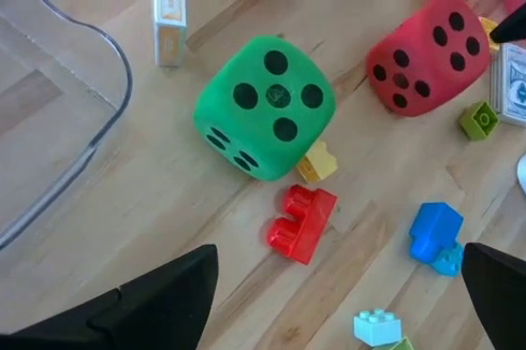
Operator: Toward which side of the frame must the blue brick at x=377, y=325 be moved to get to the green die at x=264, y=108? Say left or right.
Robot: Left
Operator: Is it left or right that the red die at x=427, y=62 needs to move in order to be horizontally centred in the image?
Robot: Left
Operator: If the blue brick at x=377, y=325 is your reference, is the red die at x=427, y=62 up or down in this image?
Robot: Up
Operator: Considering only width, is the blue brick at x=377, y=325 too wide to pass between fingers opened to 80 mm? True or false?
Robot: False
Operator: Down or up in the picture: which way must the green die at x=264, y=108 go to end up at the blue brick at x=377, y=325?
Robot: Down
